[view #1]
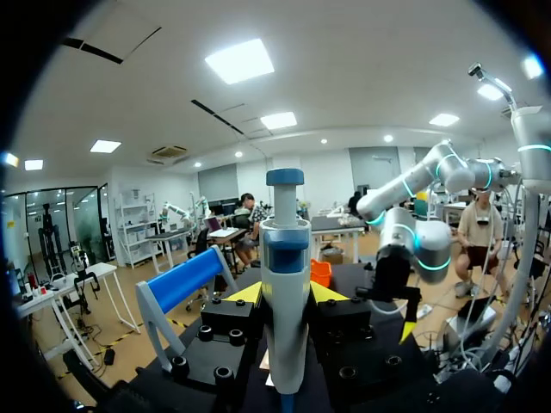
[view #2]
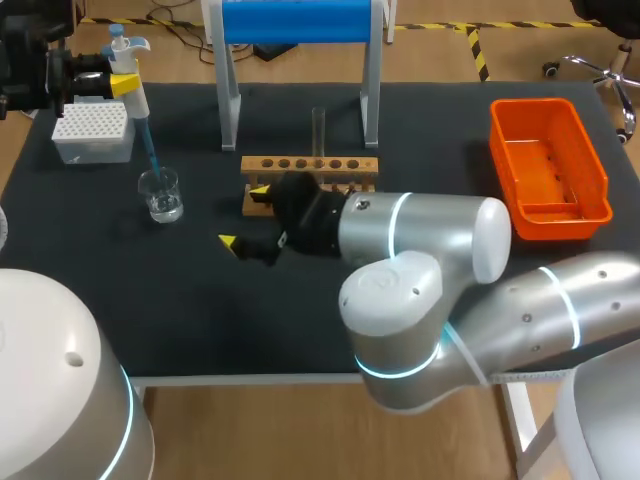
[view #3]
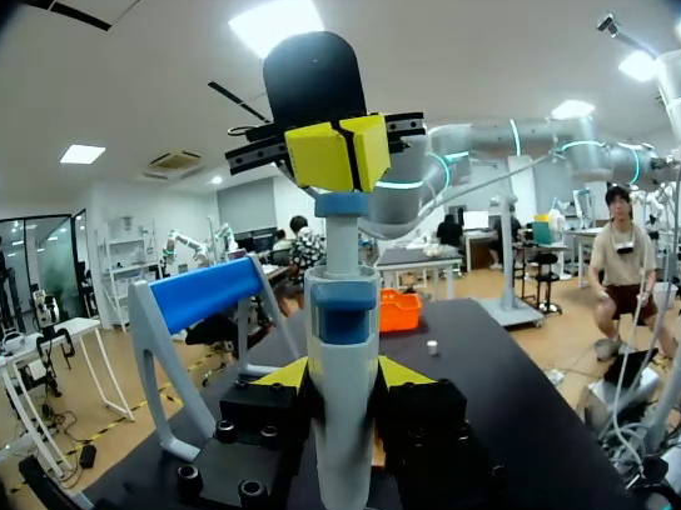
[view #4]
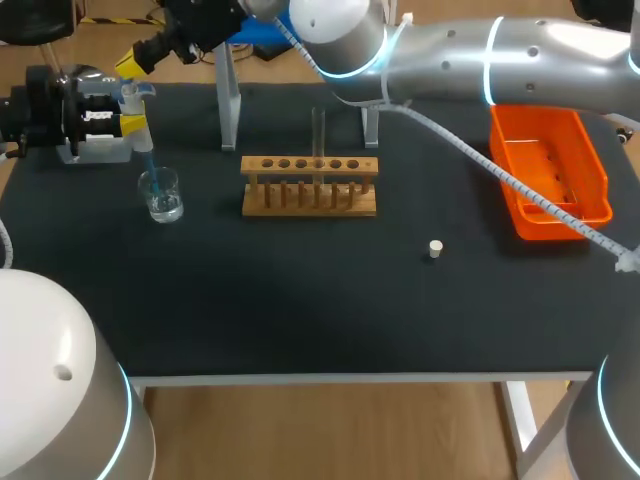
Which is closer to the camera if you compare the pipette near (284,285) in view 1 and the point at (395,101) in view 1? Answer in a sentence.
Pretty sure it's the pipette near (284,285) in view 1.

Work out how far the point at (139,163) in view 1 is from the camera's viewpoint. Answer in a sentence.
I'd estimate 3.55 meters.

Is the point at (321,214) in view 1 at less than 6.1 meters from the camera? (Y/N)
Y

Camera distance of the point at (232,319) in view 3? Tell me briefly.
Somewhere near 1.68 meters.

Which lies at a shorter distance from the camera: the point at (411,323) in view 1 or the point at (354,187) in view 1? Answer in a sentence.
The point at (411,323) in view 1 is in front.

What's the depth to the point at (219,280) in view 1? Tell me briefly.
Close to 2.52 meters.

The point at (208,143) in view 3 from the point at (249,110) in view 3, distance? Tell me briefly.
roughly 1.06 meters

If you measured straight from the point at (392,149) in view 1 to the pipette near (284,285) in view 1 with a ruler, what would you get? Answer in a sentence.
The distance is about 6.28 meters.

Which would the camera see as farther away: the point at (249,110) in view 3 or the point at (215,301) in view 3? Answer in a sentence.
The point at (249,110) in view 3 is more distant.

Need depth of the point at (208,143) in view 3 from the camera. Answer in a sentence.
It's 3.27 meters away.

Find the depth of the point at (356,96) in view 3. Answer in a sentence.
I'd say 0.16 meters.

